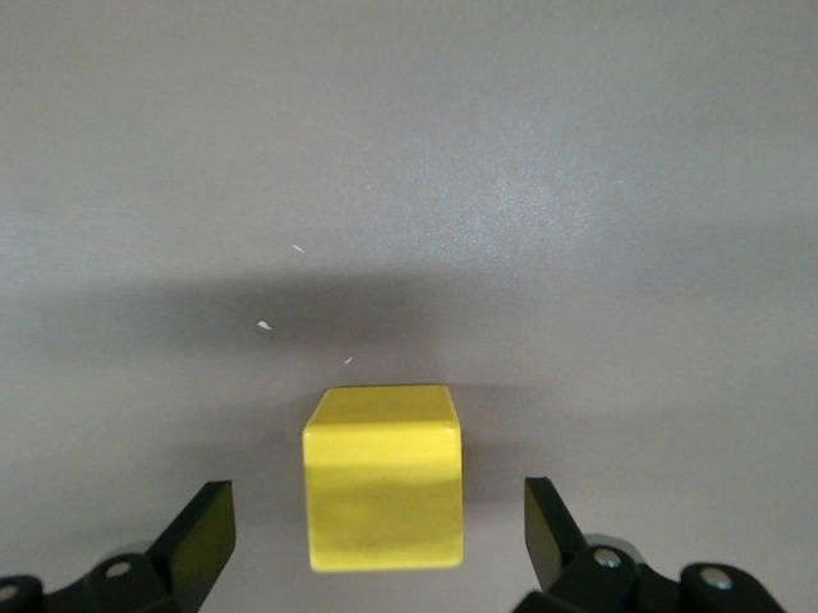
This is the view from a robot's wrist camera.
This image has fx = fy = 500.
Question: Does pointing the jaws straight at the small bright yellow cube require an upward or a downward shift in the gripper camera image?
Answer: up

